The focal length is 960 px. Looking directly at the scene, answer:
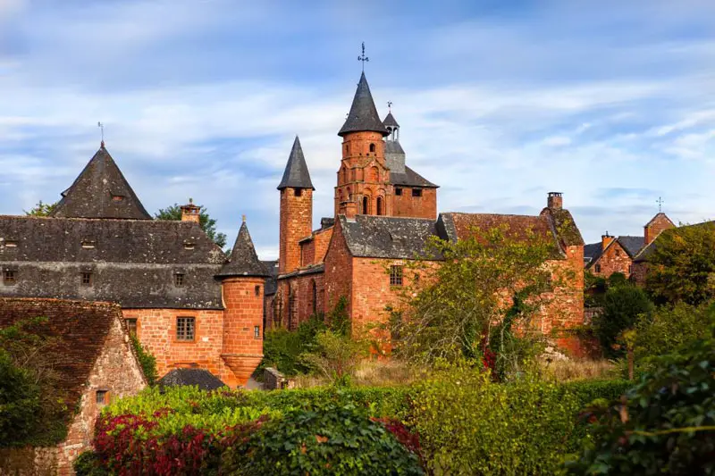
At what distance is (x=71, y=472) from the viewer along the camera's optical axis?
23.6m

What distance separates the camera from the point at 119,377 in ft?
89.4

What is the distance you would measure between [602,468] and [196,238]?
4156cm

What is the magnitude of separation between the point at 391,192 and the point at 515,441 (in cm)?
5572

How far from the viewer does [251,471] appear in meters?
11.8

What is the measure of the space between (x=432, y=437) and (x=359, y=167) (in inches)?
2112

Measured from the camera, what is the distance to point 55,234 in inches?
1791

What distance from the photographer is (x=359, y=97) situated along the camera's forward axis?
7119 centimetres

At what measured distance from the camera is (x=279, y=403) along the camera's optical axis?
1115 inches

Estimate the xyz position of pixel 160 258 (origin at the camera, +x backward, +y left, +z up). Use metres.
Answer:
(-45.38, 9.31, -0.97)

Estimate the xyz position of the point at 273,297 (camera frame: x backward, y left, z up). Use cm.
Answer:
(-6888, 606, -429)

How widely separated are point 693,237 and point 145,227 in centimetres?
2992

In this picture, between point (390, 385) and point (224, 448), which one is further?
point (390, 385)

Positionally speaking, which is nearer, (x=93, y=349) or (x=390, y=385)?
(x=93, y=349)

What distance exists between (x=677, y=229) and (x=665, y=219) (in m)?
20.8

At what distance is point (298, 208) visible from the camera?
2581 inches

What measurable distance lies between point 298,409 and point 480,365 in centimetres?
2015

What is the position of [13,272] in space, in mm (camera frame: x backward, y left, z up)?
(-43656, 15623, -1585)

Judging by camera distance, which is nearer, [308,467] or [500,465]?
[308,467]

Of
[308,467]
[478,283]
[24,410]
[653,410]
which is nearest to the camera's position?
[653,410]

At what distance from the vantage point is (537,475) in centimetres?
1866

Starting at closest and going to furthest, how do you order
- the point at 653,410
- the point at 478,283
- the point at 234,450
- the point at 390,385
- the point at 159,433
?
the point at 653,410, the point at 234,450, the point at 159,433, the point at 390,385, the point at 478,283

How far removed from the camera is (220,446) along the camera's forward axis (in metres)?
15.9
